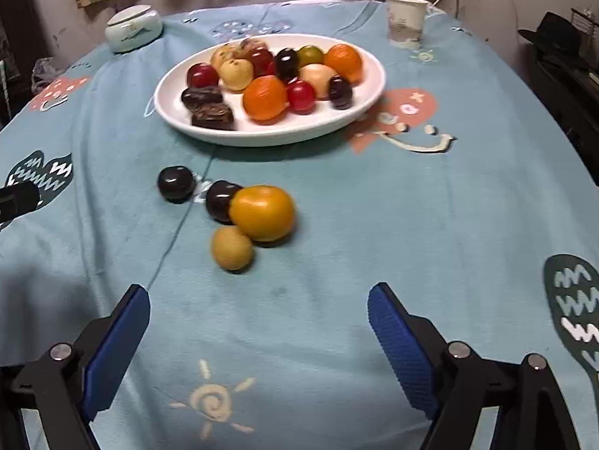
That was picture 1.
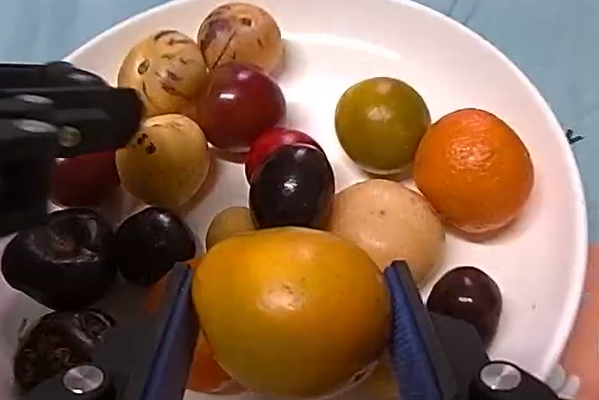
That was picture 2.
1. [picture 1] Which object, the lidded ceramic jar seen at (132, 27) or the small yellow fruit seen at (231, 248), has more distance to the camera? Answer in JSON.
{"answer": "lidded ceramic jar"}
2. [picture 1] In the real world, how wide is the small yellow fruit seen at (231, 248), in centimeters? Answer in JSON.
{"answer_cm": 3.0}
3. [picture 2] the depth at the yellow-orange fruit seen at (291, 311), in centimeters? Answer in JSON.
{"answer_cm": 9.2}
